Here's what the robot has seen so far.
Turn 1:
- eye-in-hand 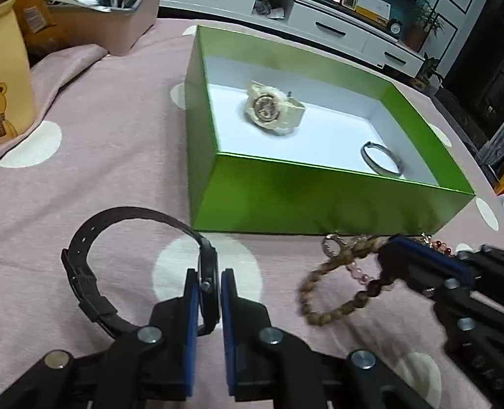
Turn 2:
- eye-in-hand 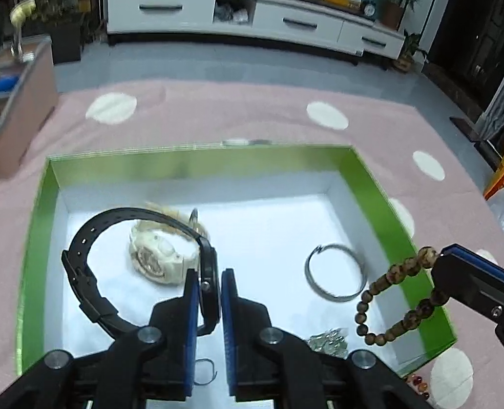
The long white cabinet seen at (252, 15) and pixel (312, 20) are 387 mm apart.
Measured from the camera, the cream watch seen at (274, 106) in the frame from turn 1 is 285 mm away.
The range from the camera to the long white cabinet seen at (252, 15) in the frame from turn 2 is 1521 mm.
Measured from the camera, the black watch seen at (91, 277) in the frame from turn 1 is 114 mm away.
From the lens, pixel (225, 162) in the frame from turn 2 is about 250 mm away.
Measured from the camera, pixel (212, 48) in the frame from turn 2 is 1589 mm away.
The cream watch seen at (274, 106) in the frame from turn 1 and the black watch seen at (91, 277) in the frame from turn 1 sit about 233 mm from each other.
